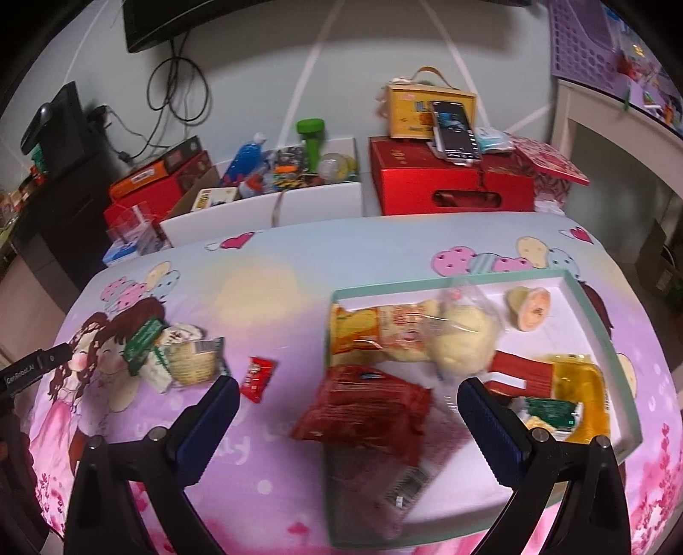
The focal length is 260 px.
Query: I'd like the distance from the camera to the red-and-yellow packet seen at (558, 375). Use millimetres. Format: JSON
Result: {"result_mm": 164}
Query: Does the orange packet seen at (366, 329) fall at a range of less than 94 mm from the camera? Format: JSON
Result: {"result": false}
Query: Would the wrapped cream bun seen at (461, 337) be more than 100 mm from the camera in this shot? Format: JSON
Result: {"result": true}
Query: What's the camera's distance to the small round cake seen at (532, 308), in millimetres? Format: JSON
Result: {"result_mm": 211}
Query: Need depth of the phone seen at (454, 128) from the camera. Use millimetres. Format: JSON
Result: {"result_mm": 399}
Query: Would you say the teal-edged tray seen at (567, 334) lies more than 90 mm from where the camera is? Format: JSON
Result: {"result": true}
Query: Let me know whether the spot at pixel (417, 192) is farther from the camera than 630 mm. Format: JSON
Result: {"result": false}
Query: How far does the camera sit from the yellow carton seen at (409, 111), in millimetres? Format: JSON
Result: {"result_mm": 451}
